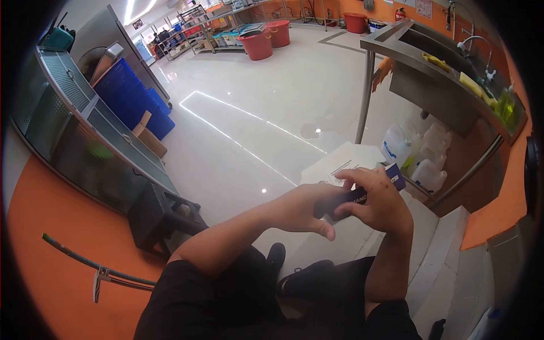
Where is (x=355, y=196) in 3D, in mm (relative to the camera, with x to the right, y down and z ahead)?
(151, 36, 291)

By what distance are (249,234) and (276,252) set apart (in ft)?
1.780

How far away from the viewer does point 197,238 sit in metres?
0.296

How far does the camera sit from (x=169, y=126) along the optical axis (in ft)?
5.830

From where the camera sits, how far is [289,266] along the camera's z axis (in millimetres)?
715

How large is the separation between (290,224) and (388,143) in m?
0.939

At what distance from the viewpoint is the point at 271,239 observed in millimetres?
825

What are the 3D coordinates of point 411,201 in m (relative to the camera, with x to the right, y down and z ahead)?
(0.591, 0.106, 0.566)

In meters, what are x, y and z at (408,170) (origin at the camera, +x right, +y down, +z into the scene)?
(0.912, -0.037, 0.912)

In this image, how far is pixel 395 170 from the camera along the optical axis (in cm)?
30.6

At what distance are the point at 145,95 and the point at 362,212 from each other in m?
2.045

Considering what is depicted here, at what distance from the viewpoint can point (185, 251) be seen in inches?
11.30

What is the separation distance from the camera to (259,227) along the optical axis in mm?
302

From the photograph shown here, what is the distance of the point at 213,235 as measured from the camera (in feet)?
0.955

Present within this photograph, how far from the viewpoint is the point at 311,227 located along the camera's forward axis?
274mm

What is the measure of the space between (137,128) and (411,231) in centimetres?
211.7
